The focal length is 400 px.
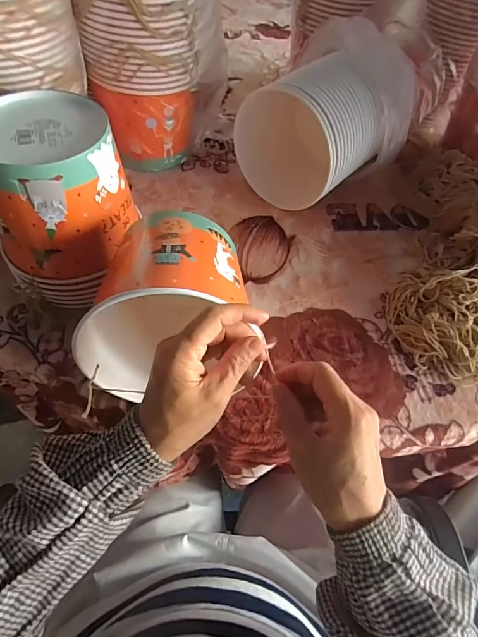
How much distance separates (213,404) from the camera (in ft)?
0.911

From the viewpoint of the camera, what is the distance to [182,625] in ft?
1.085

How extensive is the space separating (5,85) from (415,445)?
582 mm

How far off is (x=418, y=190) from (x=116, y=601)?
673mm

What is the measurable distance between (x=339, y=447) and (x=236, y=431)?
6.08 inches

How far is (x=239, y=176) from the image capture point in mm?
640

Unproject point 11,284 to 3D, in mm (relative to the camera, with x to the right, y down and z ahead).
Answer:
(-266, -40, 464)

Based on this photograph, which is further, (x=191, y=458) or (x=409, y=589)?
(x=191, y=458)

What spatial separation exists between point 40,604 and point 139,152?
561 mm

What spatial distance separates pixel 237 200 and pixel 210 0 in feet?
0.801

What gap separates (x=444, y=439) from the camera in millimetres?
424

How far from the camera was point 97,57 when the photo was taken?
1.629ft

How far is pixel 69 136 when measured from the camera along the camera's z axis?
0.384m

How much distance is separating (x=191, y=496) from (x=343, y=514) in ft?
1.125

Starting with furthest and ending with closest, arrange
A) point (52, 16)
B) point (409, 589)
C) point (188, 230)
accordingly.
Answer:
1. point (52, 16)
2. point (188, 230)
3. point (409, 589)

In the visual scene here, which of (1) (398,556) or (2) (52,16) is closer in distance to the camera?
(1) (398,556)

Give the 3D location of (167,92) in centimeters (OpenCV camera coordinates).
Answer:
(-9.6, -30.5, 53.6)

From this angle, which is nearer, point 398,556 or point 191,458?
point 398,556

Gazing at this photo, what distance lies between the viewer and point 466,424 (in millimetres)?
427

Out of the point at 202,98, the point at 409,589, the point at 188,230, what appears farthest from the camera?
the point at 202,98

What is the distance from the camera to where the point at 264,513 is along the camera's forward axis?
55.0 centimetres

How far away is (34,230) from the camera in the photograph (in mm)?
387

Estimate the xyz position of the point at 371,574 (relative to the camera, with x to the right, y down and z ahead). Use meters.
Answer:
(0.087, 0.169, 0.262)
